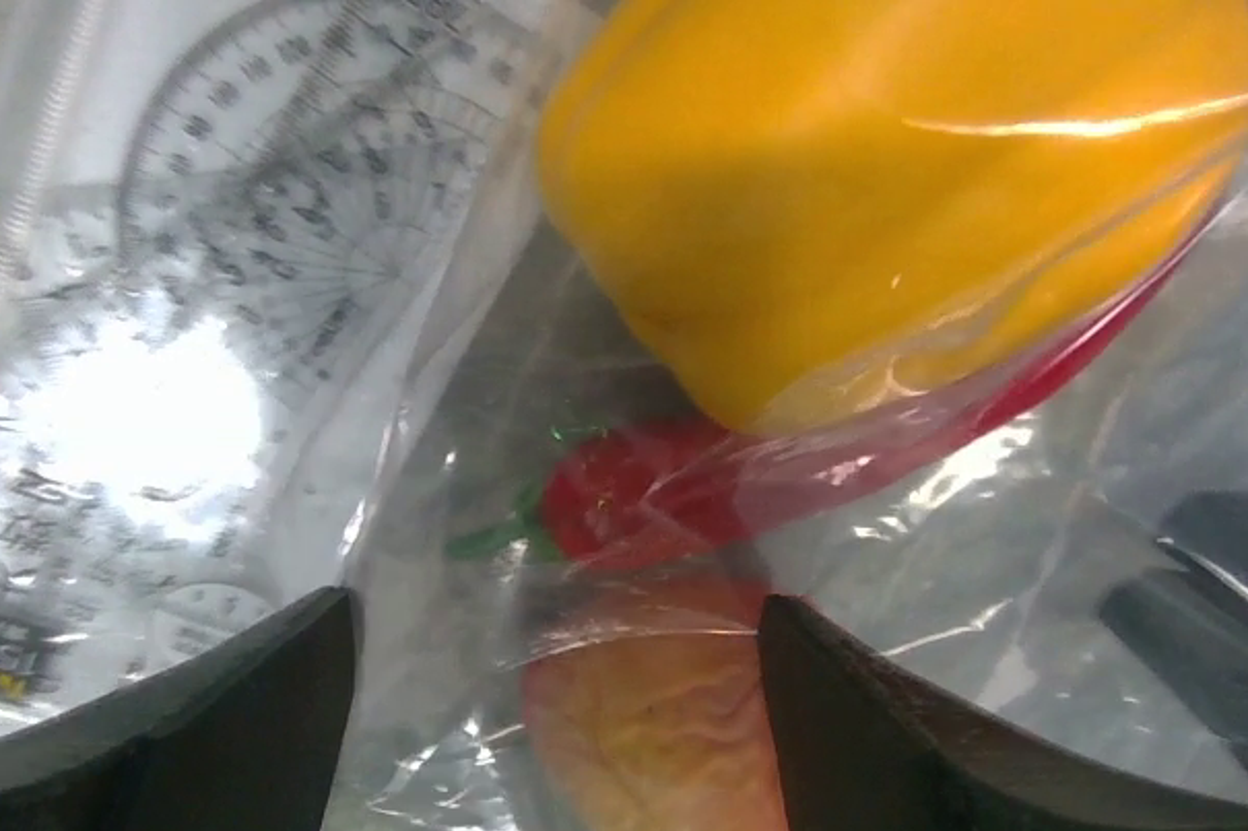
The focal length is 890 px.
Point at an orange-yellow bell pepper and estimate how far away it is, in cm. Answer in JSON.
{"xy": [867, 184], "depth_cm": 10.1}
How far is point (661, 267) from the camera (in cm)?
11.0
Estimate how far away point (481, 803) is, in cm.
22.4
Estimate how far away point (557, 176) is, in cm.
11.0
